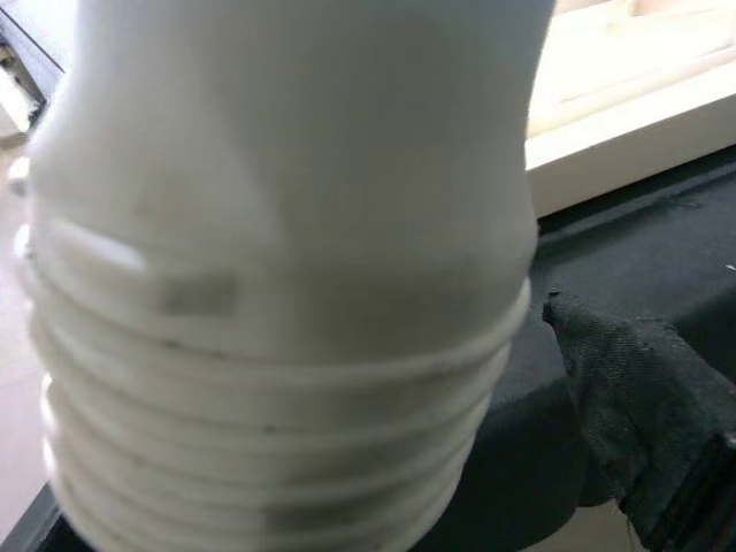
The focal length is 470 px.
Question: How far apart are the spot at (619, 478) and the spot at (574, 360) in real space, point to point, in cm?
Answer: 2.2

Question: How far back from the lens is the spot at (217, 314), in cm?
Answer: 7.2

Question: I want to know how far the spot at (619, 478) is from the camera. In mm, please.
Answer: 75

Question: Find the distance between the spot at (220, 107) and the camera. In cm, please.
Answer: 8.8

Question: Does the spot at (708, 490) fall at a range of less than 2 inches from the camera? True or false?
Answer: false

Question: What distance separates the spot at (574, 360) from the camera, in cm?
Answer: 8.9

